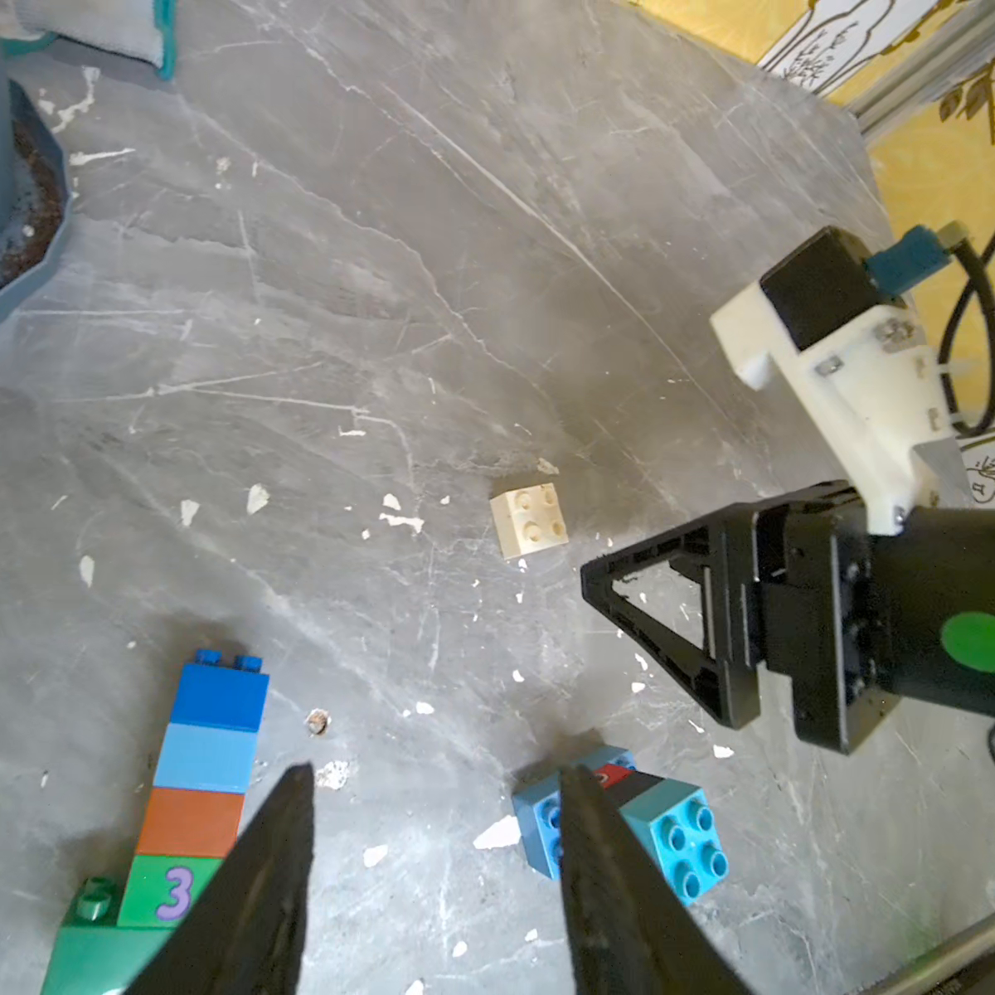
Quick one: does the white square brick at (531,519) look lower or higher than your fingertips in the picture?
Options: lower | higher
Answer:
higher
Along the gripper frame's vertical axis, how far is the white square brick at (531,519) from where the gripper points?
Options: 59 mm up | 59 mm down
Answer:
59 mm down
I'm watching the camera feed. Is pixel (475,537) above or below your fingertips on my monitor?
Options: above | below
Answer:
above
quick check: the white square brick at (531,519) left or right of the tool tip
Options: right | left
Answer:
right
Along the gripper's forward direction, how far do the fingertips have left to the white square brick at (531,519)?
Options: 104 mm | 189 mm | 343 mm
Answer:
189 mm
